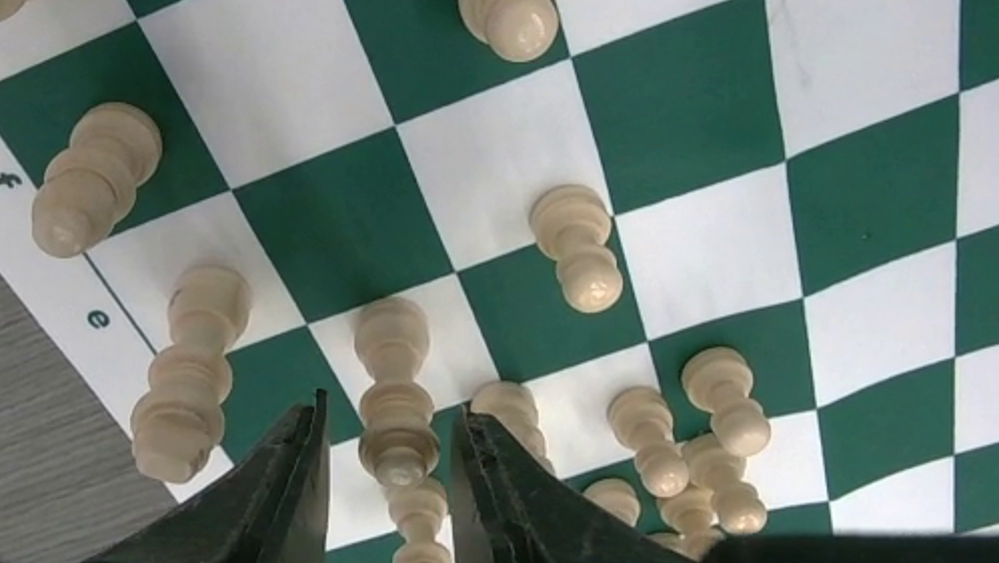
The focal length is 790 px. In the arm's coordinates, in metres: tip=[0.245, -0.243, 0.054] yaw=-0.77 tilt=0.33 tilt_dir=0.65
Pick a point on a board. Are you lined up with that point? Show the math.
Board: at (793, 79)
Spot straight below the gripper: (392, 425)
Offset right in the image ≈ 0.082 m
Offset up in the image ≈ 0.055 m
Image right, in the arm's axes = (cos(yaw), sin(yaw)) = (cos(-0.77), sin(-0.77)) = (0.718, -0.696)
Image up, in the arm's axes = (-sin(yaw), cos(yaw)) = (0.696, 0.718)
Move = offset right × image right + offset up × image up = 0.082 × (0.718, -0.696) + 0.055 × (0.696, 0.718) = (0.097, -0.018) m
New position = tip + move = (0.245, -0.243) + (0.097, -0.018) = (0.342, -0.261) m
Length of the move = √(0.097² + (-0.018)²) = 0.099 m
Lined up (within 0.02 m)? 0.099 ≥ 0.02, so no
